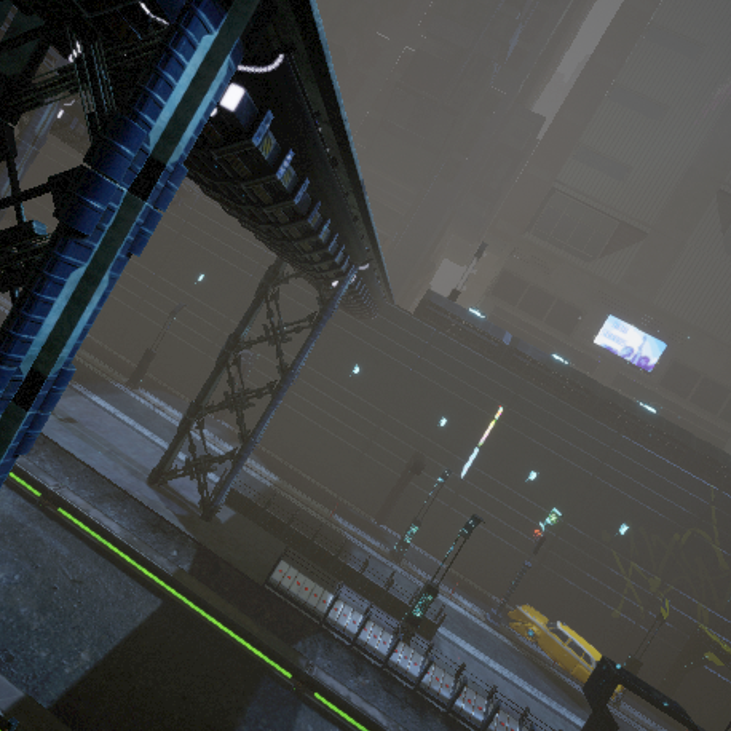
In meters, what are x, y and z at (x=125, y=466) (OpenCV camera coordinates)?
(-9.52, 3.97, 19.70)

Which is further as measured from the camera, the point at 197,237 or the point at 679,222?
the point at 679,222

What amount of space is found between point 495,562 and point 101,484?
904 inches

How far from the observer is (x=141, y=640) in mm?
13762

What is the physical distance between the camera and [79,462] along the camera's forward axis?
1825 centimetres

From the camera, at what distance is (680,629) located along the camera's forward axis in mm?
30384

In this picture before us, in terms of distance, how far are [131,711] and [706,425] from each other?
155ft

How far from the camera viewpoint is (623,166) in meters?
45.8

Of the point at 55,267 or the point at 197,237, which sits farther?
the point at 197,237

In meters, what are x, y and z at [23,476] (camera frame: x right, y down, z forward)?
(-11.55, 3.72, 16.60)

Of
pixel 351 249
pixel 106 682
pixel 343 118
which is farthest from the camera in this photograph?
pixel 351 249

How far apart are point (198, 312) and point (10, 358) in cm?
2879

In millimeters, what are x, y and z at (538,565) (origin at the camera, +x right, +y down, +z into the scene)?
(10044, 11703, 31123)

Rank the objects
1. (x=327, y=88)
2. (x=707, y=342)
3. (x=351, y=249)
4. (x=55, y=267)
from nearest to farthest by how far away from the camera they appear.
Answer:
1. (x=55, y=267)
2. (x=327, y=88)
3. (x=351, y=249)
4. (x=707, y=342)

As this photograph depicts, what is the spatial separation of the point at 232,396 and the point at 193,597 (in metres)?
6.95

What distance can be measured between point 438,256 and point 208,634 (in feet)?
170

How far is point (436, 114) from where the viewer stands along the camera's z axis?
43551mm

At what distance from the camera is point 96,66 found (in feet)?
17.2

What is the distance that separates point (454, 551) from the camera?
31.6 meters

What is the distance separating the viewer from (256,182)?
28.8 feet

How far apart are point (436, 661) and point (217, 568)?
9035 mm

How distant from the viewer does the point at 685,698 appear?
30.3 metres

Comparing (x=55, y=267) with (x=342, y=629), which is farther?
(x=342, y=629)
